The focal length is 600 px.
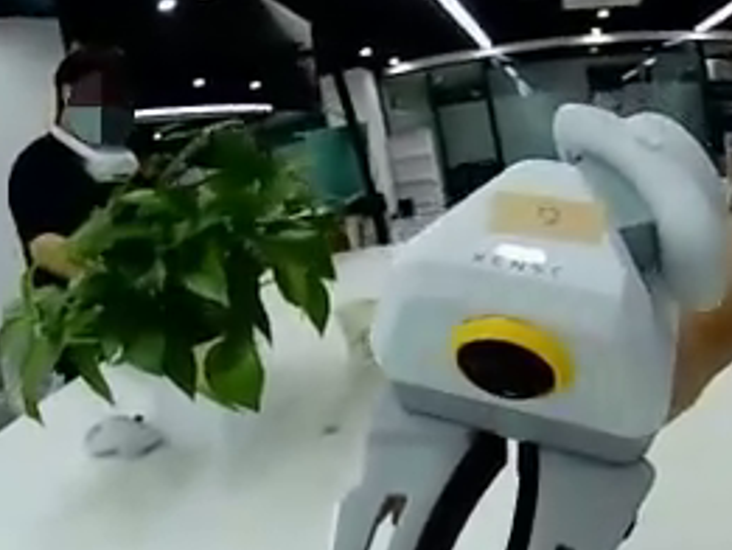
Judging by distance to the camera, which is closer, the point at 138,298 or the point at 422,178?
the point at 138,298

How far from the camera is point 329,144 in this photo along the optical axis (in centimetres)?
178.5

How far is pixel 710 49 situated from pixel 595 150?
6535 mm

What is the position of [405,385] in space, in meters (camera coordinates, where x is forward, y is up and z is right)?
(0.152, -0.029, 0.010)

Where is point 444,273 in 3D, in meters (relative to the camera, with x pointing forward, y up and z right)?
(0.119, 0.001, 0.016)

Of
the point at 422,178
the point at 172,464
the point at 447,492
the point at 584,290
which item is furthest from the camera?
the point at 422,178

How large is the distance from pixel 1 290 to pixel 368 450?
367.0 centimetres

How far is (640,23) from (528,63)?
1.302 metres

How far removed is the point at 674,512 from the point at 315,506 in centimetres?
29.3

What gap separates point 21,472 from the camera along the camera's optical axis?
2.260 ft

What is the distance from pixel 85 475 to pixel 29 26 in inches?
149.39

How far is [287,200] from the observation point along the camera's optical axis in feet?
1.972

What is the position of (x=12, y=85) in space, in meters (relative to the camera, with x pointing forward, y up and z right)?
(3.165, 1.352, -2.183)

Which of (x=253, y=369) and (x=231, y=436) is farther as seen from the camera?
(x=231, y=436)

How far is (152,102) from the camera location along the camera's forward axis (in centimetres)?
513.8

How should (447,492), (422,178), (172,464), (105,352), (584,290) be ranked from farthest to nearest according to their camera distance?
(422,178)
(172,464)
(105,352)
(447,492)
(584,290)

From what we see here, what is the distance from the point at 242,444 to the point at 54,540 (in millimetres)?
234

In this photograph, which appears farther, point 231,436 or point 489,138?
point 489,138

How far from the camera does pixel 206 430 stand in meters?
0.689

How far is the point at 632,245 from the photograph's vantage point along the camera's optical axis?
0.405ft

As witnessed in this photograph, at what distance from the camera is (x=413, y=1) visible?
513.0cm

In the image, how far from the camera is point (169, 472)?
594 millimetres

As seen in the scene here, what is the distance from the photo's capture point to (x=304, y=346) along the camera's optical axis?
0.926m
